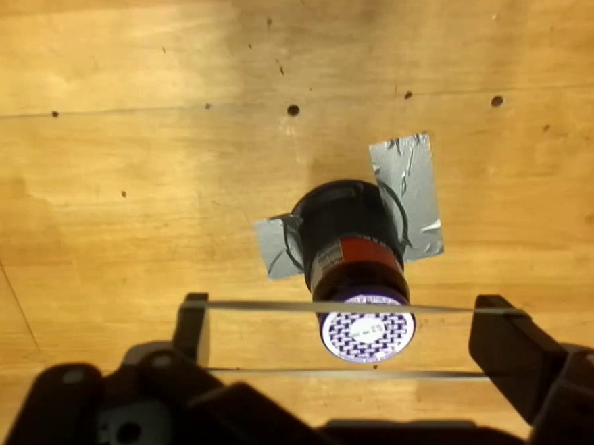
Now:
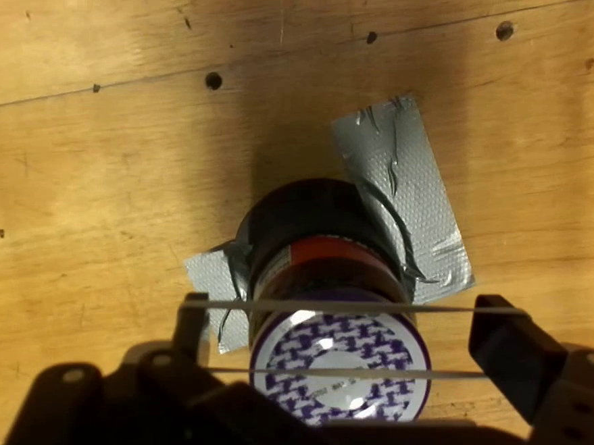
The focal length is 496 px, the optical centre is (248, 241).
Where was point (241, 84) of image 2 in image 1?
[312, 115]
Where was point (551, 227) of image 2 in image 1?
[498, 223]
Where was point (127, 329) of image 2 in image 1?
[206, 261]
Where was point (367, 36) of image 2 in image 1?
[405, 93]
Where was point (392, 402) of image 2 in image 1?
[393, 343]
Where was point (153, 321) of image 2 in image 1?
[225, 257]
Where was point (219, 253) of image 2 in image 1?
[278, 220]
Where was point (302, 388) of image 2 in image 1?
[347, 334]
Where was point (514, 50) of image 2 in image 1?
[500, 114]
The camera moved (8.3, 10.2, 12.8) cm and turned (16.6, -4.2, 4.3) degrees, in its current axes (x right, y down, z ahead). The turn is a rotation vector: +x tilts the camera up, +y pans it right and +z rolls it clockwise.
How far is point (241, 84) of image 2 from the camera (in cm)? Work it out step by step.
Same point in image 1: (312, 115)
Lens distortion: small
Corrected for the turn = (312, 115) rotated by (-16.6, 4.2, -4.3) degrees = (343, 255)
Parallax in y = 255 - 84 = 171 px
Pixels from centre = 255 - 241 = 14 px
Depth = (focal length * move down - pixels from centre * move ahead) / parallax = (496 * 10.2 - 14 * 12.8) / 171 = (5059.2 - 179.2) / 171 = 4880 / 171 = 28.5 cm
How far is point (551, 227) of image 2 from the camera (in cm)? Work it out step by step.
Same point in image 1: (498, 223)
Lens distortion: small
Corrected for the turn = (498, 223) rotated by (-16.6, 4.2, -4.3) degrees = (557, 350)
Parallax in y = 350 - 227 = 123 px
Pixels from centre = 350 - 241 = 109 px
Depth = (focal length * move down - pixels from centre * move ahead) / parallax = (496 * 10.2 - 109 * 12.8) / 123 = (5059.2 - 1395.2) / 123 = 3664 / 123 = 29.8 cm
